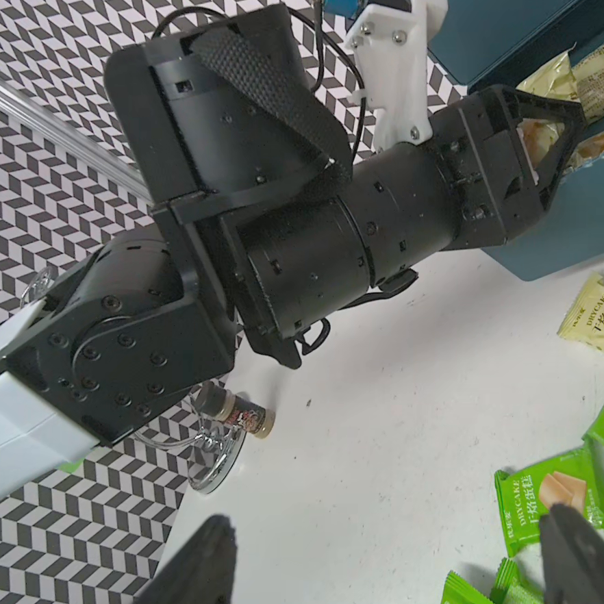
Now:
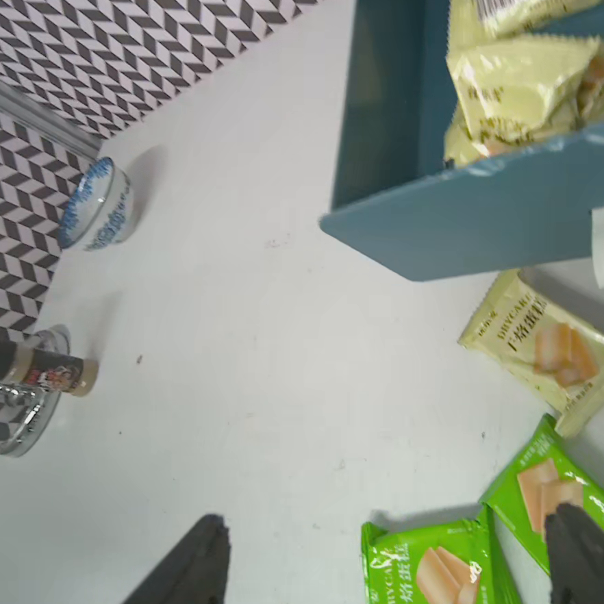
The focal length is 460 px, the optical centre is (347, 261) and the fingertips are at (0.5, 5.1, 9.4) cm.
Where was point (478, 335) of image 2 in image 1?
[572, 326]
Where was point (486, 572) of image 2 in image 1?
[591, 480]
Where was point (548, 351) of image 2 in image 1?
out of view
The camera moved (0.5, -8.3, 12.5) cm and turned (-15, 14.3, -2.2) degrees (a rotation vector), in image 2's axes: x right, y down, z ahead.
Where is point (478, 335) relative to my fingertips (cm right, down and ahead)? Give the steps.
Same point in image 1: (572, 326)
Lens distortion: small
Without the rotation = (572, 326) rotated by (15, -14.3, 2.2) degrees = (442, 210)
Parallax in y = 210 − 335 = -125 px
Pixels from centre = 210 − 261 = -51 px
Depth = (focal length × move down − pixels from centre × move ahead) / parallax = (460 × (-8.3) − (-51) × 12.5) / (-125) = (-3818 − (-637.5)) / (-125) = -3180.5 / (-125) = 25.4 cm
Right of the camera ≈ 7.2 cm
Down from the camera ≈ 3.8 cm
Offset = (right, down, depth) − fingertips = (7.2, 3.8, 25.4) − (0.5, 5.1, 9.4) = (6.7, -1.3, 16.0) cm
If I closed now, would that point be between the fingertips? no
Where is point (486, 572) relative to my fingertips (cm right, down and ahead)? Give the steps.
Same point in image 1: (591, 480)
Lens distortion: small
Without the rotation = (591, 480) rotated by (15, -14.3, 2.2) degrees = (441, 339)
Parallax in y = 339 − 572 = -233 px
Pixels from centre = 339 − 261 = 78 px
Depth = (focal length × move down − pixels from centre × move ahead) / parallax = (460 × (-8.3) − 78 × 12.5) / (-233) = (-3818 − 975) / (-233) = -4793 / (-233) = 20.6 cm
Right of the camera ≈ 6.2 cm
Down from the camera ≈ 13.0 cm
Offset = (right, down, depth) − fingertips = (6.2, 13.0, 20.6) − (0.5, 5.1, 9.4) = (5.7, 7.9, 11.2) cm
If I closed now, would that point be between the fingertips? no
